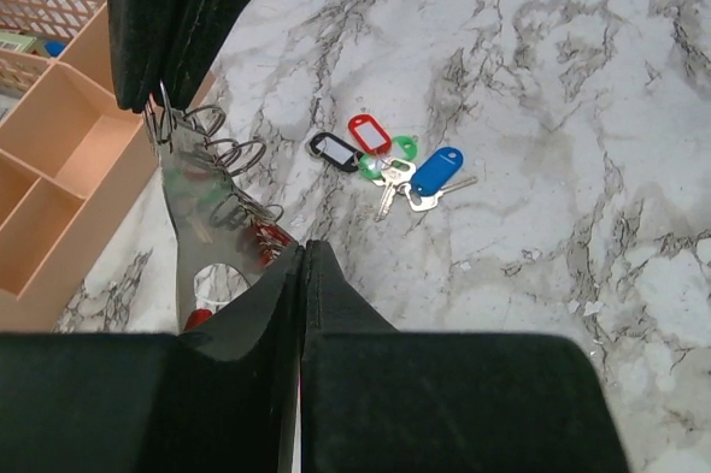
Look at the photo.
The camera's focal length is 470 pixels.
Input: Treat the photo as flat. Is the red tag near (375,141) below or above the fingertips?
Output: Above.
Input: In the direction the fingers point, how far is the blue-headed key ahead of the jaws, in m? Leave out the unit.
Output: 0.162
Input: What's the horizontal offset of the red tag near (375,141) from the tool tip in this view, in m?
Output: right by 0.044
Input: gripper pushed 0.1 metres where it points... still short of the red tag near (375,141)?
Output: Yes.
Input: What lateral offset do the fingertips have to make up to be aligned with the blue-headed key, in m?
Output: right by 0.096
